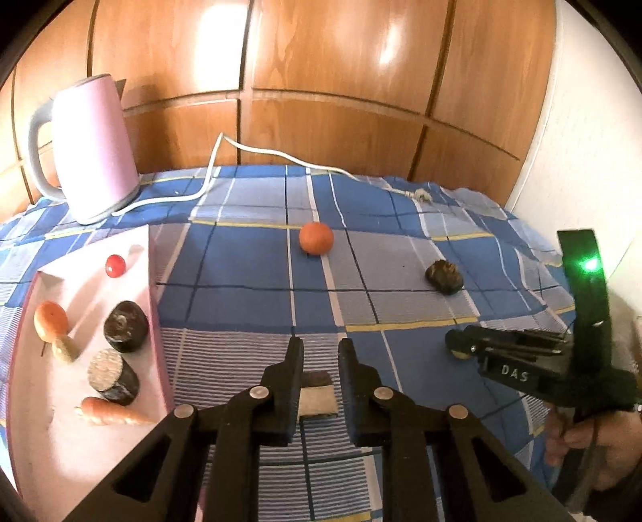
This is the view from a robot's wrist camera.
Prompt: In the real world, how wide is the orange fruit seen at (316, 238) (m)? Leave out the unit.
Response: 0.039

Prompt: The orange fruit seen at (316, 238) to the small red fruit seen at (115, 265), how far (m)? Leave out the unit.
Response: 0.222

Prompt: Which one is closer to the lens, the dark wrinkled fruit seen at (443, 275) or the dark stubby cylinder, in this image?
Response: dark stubby cylinder

